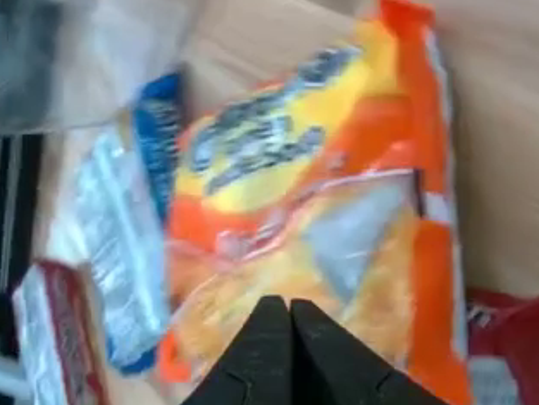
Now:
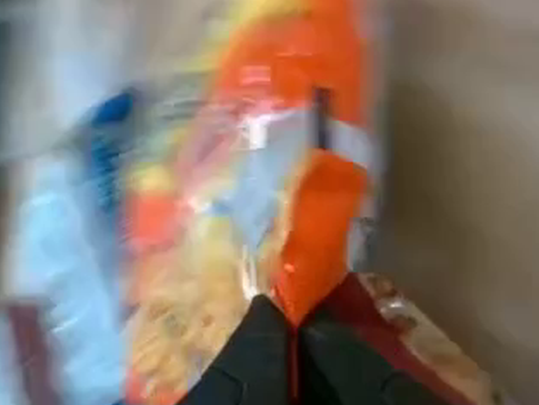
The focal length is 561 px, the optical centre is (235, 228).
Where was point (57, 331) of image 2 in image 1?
[97, 285]
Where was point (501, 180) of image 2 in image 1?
[488, 147]
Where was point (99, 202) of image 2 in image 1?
[145, 167]
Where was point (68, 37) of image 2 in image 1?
[115, 21]
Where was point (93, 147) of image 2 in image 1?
[140, 121]
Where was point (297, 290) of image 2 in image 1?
moved
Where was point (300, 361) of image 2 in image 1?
on the gripper
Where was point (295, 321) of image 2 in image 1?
on the gripper
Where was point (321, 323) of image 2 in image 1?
on the gripper
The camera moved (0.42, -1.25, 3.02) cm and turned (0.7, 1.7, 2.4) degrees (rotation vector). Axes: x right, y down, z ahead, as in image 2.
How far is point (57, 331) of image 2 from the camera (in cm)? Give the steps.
Same point in image 1: (97, 285)
Lens distortion: small
With the camera's turn undone = (97, 285) rotated by (-0.7, -1.7, -2.4) degrees = (82, 299)
Shift in y = 299 - 331 = -32 px
Pixels from centre = 299 - 228 = 71 px
Depth = (focal length * move down - pixels from centre * move ahead) / shift = (561 * (-1.25) - 71 * 3.02) / (-32) = (-701.25 - 214.42) / (-32) = -915.67 / (-32) = 28.6 cm
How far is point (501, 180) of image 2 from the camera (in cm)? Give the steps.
Same point in image 1: (488, 147)
Lens distortion: small
With the camera's turn undone = (488, 147) rotated by (-0.7, -1.7, -2.4) degrees = (464, 145)
Shift in x = 464 - 501 = -37 px
Pixels from centre = 464 - 235 = 229 px
Depth = (focal length * move right - pixels from centre * move ahead) / shift = (561 * 0.42 - 229 * 3.02) / (-37) = (235.62 - 691.58) / (-37) = -455.96 / (-37) = 12.3 cm
